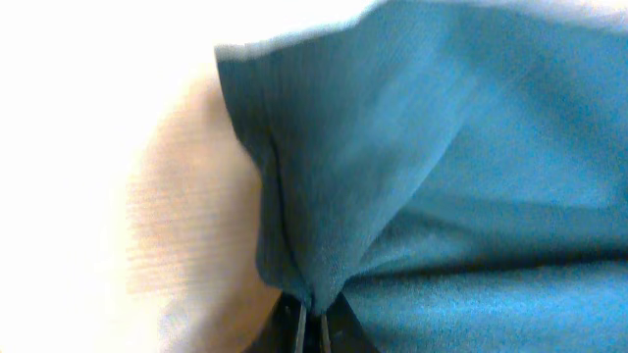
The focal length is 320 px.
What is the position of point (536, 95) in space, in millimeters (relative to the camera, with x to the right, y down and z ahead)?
(118, -44, 169)

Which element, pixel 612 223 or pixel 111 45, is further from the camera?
pixel 612 223

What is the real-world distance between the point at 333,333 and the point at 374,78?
13.3cm

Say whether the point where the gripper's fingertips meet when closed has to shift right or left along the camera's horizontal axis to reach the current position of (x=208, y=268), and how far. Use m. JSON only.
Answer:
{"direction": "left", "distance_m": 0.056}

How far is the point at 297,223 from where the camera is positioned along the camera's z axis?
0.515 feet

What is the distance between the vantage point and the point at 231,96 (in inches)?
6.23

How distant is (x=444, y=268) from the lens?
17.6cm

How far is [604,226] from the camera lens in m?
0.179

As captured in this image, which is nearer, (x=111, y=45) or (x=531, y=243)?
(x=111, y=45)

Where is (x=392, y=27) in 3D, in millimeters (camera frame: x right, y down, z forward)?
(40, -77, 164)

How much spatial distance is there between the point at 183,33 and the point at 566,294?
254mm

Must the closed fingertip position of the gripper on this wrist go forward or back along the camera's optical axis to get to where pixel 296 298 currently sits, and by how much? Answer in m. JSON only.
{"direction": "back", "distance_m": 0.019}

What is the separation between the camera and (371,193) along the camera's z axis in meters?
0.162

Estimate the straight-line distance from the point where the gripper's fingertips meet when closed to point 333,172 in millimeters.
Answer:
75

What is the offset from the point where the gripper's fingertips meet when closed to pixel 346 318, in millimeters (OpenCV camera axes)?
(8, -4, -29)

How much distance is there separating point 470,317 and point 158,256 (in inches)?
6.94

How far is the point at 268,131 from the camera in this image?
160 mm

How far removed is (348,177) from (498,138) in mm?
82

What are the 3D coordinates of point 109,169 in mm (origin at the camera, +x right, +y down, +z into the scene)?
(-105, -4, 161)

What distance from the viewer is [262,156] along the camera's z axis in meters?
0.161

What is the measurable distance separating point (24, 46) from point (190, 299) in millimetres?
150

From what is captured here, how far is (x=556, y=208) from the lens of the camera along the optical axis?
0.177 meters

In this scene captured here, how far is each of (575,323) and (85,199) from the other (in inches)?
11.19

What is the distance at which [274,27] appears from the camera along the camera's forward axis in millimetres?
158
